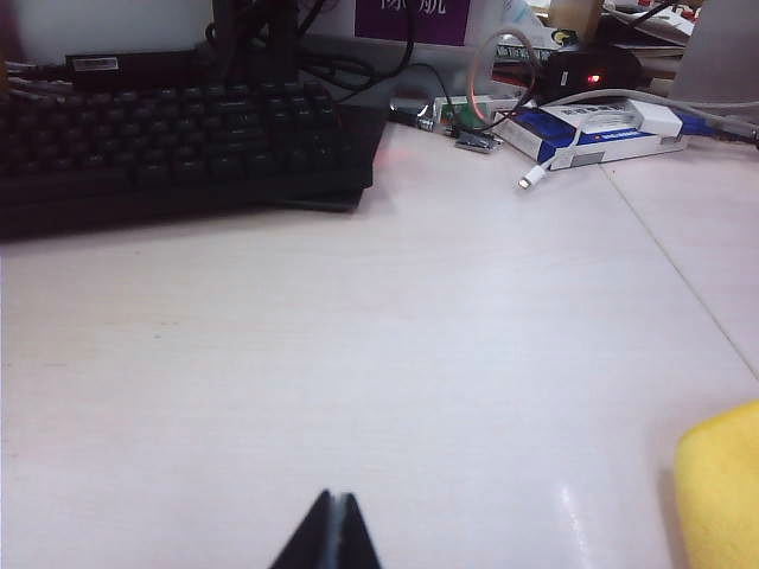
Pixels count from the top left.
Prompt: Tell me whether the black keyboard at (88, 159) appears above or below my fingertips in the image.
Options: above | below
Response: above

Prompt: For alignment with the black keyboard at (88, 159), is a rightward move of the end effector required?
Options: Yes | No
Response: No

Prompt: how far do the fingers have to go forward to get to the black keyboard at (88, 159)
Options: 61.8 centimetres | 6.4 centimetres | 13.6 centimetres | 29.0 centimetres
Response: 29.0 centimetres

